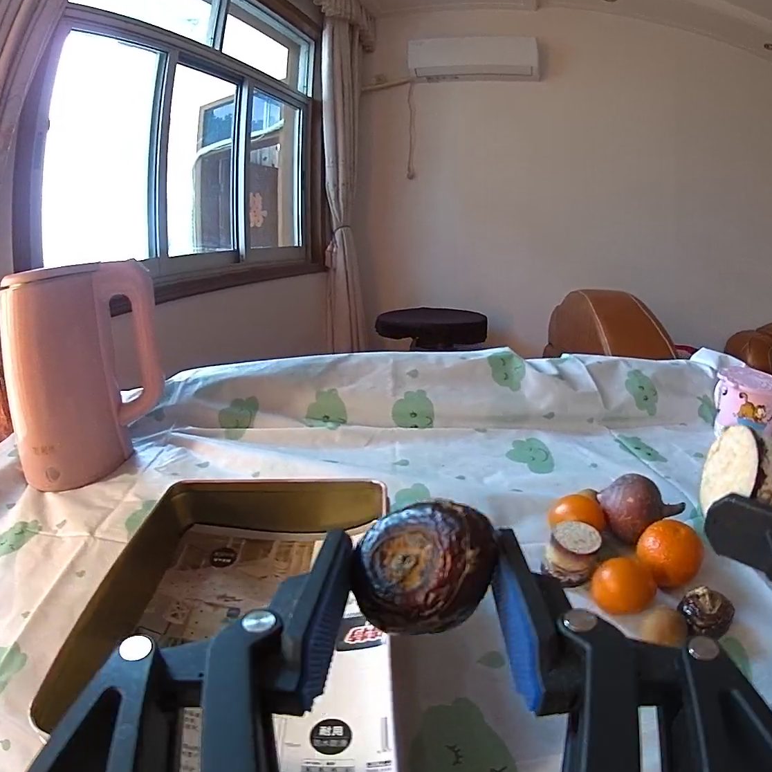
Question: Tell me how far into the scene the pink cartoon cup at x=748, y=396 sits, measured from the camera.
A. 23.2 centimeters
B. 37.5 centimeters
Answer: B. 37.5 centimeters

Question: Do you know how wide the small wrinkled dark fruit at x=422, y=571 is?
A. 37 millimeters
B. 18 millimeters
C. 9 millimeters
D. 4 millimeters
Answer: A. 37 millimeters

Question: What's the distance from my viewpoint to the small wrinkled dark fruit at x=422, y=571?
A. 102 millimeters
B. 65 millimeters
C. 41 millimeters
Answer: A. 102 millimeters

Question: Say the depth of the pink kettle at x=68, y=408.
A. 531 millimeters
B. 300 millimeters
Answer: B. 300 millimeters

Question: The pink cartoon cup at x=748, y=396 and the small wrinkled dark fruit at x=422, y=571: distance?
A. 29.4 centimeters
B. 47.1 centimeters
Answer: B. 47.1 centimeters

